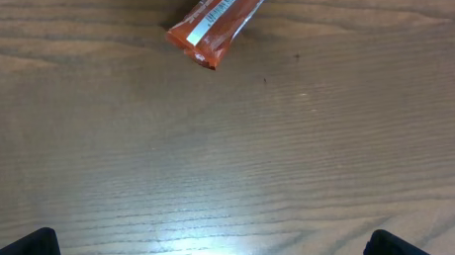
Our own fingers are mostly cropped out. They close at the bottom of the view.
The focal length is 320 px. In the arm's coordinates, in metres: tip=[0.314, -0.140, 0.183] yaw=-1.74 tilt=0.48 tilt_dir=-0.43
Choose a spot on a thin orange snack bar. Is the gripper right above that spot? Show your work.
Thin orange snack bar: at (202, 35)
Where the gripper would land: (180, 174)
Gap right in the picture ≈ 0.015 m
Gap up in the picture ≈ 0.115 m
Picture right, in the arm's axes = (cos(yaw), sin(yaw)) = (cos(-1.74), sin(-1.74)) = (-0.168, -0.986)
Picture up, in the arm's axes = (-sin(yaw), cos(yaw)) = (0.986, -0.168)
Move = gap right × picture right + gap up × picture up = 0.015 × (-0.168, -0.986) + 0.115 × (0.986, -0.168) = (0.111, -0.034) m
Target = tip + move = (0.314, -0.140) + (0.111, -0.034) = (0.425, -0.174) m
Length of the move = √(0.111² + (-0.034)²) = 0.116 m
Lined up (within 0.02 m)? 0.116 ≥ 0.02, so no
